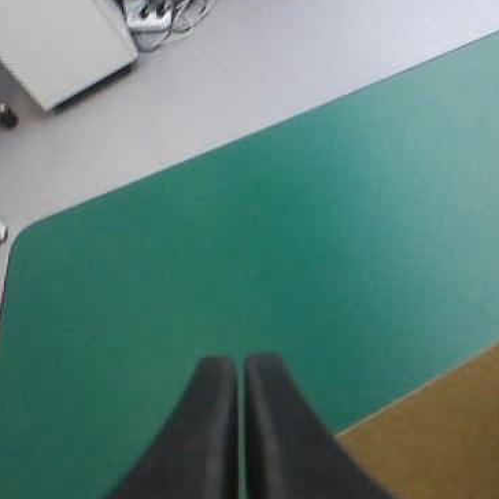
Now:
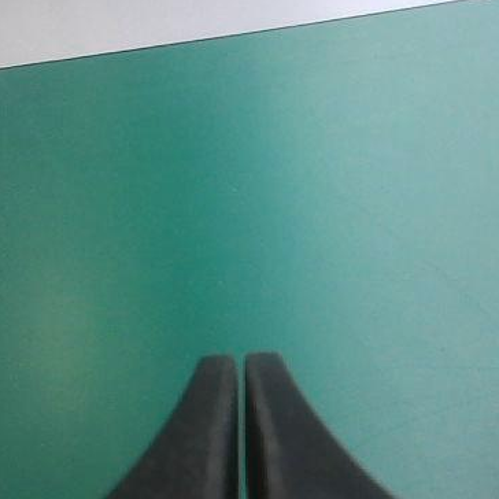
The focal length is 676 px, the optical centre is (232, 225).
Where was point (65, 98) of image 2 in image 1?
[134, 214]
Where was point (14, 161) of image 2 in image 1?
[101, 275]
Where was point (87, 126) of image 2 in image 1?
[153, 234]
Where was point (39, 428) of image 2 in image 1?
hidden
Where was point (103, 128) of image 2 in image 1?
[166, 233]
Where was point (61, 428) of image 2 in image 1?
hidden
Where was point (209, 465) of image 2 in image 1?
on the gripper
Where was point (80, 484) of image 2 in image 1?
out of view
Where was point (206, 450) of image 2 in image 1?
on the gripper
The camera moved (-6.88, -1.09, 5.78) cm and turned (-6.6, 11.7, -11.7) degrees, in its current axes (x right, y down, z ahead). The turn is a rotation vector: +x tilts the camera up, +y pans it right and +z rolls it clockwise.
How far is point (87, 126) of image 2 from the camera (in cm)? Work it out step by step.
Same point in image 1: (153, 234)
Lens distortion: small
Corrected for the turn = (153, 234) rotated by (6.6, -11.7, 11.7) degrees = (15, 123)
Disparity in x = 15 - 87 = -72 px
Pixels from centre = 15 - 232 = -217 px
Depth = (focal length × move right - pixels from centre × move ahead) / disparity = (676 × (-6.88) - (-217) × 5.78) / (-72) = (-4650.88 - (-1254.26)) / (-72) = -3396.62 / (-72) = 47.2 cm
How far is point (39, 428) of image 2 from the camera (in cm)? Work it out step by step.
Same point in image 1: hidden, so can't triangulate
Estimated depth ≈ 35.6 cm
